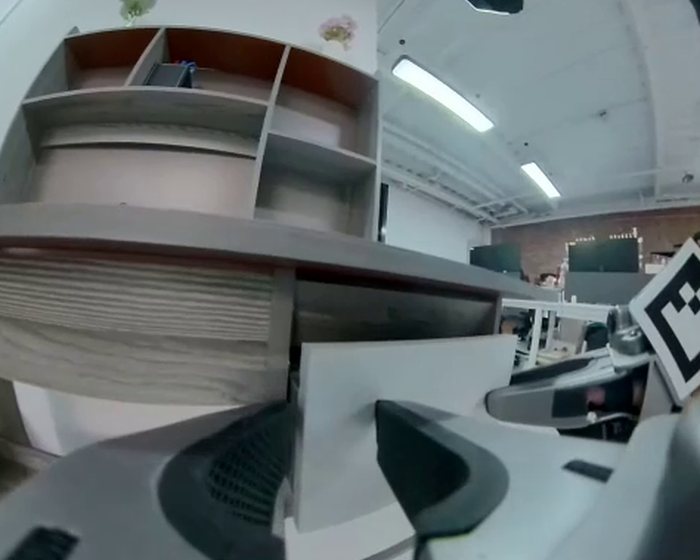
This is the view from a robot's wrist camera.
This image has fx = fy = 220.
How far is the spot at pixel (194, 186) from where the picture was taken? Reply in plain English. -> The spot at pixel (194, 186) sits 0.26 metres from the camera.
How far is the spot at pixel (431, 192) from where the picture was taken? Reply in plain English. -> The spot at pixel (431, 192) sits 2.61 metres from the camera.
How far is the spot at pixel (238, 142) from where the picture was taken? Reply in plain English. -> The spot at pixel (238, 142) sits 0.27 metres from the camera.
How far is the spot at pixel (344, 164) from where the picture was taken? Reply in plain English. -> The spot at pixel (344, 164) sits 0.29 metres from the camera.
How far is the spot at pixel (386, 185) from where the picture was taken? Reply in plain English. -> The spot at pixel (386, 185) sits 2.55 metres from the camera.
